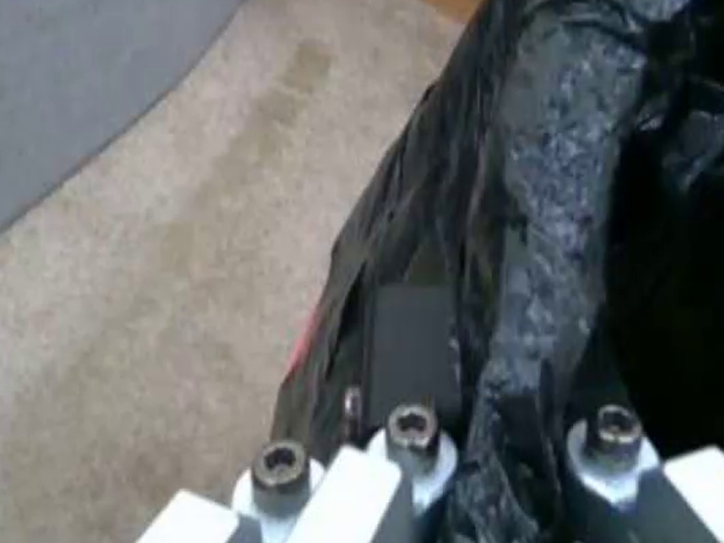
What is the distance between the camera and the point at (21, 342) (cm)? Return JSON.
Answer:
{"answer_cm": 50.3}
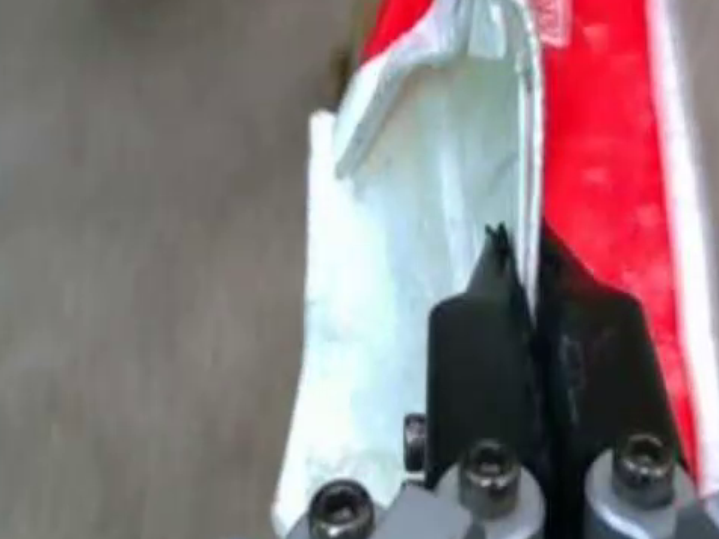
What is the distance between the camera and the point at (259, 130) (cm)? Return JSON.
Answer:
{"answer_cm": 40.7}
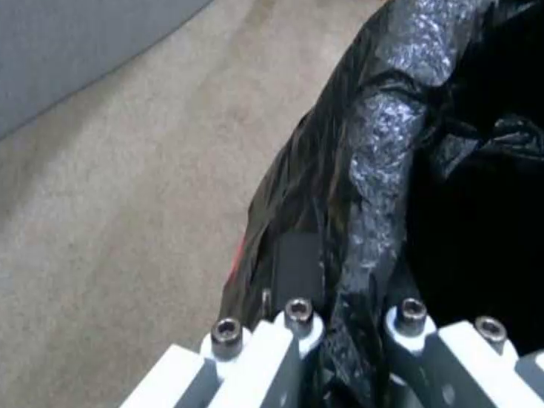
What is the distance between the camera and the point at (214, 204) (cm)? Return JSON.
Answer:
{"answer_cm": 56.4}
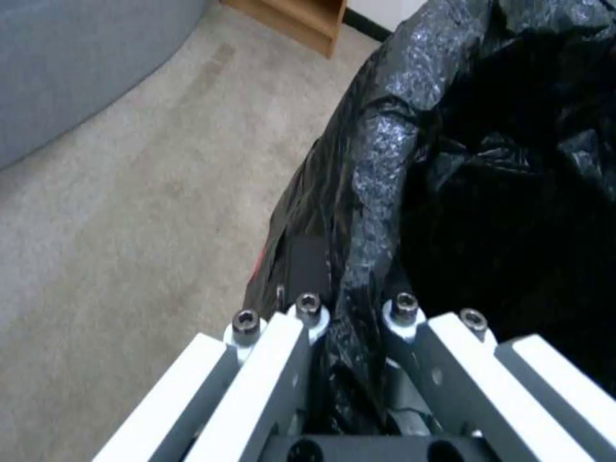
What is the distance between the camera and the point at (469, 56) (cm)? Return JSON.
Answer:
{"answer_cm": 13.2}
